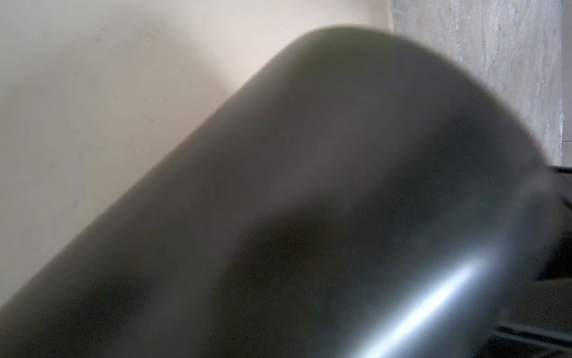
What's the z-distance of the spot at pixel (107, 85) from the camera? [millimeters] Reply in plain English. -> The spot at pixel (107, 85) sits 82 mm from the camera.
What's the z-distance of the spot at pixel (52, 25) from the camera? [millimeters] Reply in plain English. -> The spot at pixel (52, 25) sits 73 mm from the camera.
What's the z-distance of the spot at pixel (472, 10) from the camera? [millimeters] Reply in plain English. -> The spot at pixel (472, 10) sits 249 mm from the camera.
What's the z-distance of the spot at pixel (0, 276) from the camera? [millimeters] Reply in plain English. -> The spot at pixel (0, 276) sits 66 mm from the camera.
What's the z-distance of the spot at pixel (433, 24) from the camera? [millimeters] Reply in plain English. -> The spot at pixel (433, 24) sits 213 mm from the camera.
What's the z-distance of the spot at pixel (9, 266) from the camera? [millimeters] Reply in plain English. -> The spot at pixel (9, 266) sits 68 mm from the camera.
